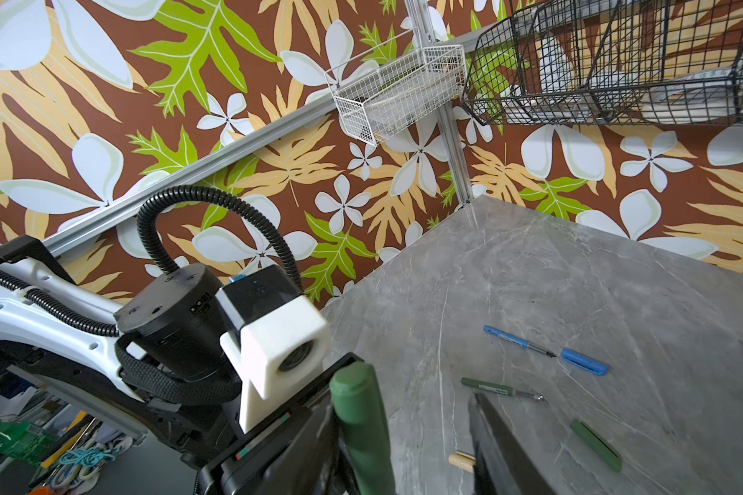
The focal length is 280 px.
Measured along the approach axis, the fingertips are short of the dark green cap near (594, 445) by 14 centimetres.
Ignoring sideways offset, the dark green stick pen near (491, 387) is ahead of the fingertips along the tool axis by 24 centimetres.
Depth-wise, along the approach, the blue stick pen near (517, 341) lies in front of the fingers by 30 centimetres.
Projected onto the approach axis, the distance from the fingertips to the stubby blue cap near (585, 362) comes to 24 centimetres.
The left/right gap between the gripper fingers and the stubby blue cap near (585, 362) measures 27 centimetres to the right.
With respect to the fingers, the blue stick pen near (517, 341) is located on the right.
Relative to the jaws, the side-to-side position of the dark green cap near (594, 445) is 23 centimetres to the right.
